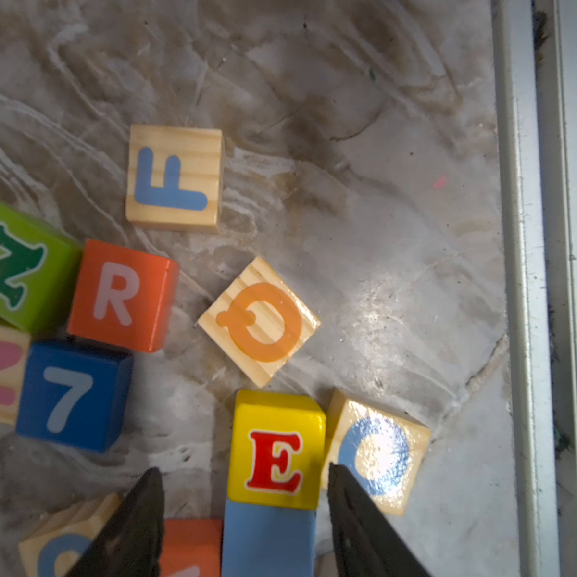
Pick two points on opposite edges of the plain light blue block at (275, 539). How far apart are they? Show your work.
True size ≈ 2.9 cm
Edge pixels: (223, 537), (315, 541)
Size in pixels = √((315 - 223)² + (541 - 537)²) = 92 px
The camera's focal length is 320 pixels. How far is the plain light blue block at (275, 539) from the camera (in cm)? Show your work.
Distance from the camera = focal length × true size / size in pixels = 320 × 2.9 / 92 = 10.1 cm
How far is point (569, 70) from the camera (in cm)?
12.0
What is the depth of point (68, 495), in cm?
12.0
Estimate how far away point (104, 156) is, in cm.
11.9
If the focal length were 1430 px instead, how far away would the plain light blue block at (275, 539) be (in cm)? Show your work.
Distance from the camera = focal length × true size / size in pixels = 1430 × 2.9 / 92 = 45.1 cm
